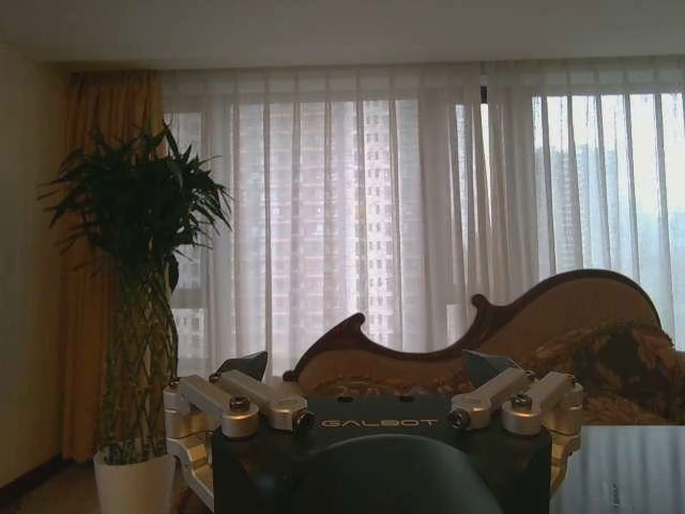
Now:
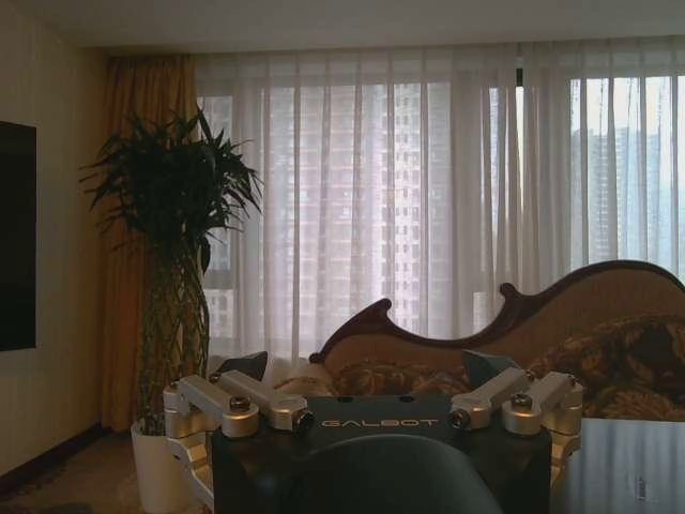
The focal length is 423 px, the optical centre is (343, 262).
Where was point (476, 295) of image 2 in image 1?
[449, 307]
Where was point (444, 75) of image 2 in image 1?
[412, 93]
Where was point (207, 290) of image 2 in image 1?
[176, 310]
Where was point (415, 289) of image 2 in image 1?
[389, 304]
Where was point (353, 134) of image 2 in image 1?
[324, 151]
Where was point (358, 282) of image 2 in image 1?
[331, 298]
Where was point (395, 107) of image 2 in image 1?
[365, 124]
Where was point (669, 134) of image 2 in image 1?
[625, 149]
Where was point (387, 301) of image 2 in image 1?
[361, 315]
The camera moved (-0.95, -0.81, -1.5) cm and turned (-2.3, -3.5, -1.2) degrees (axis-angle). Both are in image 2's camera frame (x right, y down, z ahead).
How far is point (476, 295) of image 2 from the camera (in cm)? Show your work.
Same point in image 1: (449, 307)
Lens distortion: small
Corrected for the turn = (449, 307) rotated by (2.3, 3.5, 1.2) degrees = (476, 293)
Disparity in y = 293 − 295 = -2 px, too small to triangulate
Depth by eye ≈ 248.7 cm
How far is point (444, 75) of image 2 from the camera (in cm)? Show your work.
Same point in image 1: (412, 93)
Lens distortion: small
Corrected for the turn = (412, 93) rotated by (2.3, 3.5, 1.2) degrees = (444, 73)
Disparity in y = 73 − 75 = -2 px, too small to triangulate
Depth by eye ≈ 251.2 cm
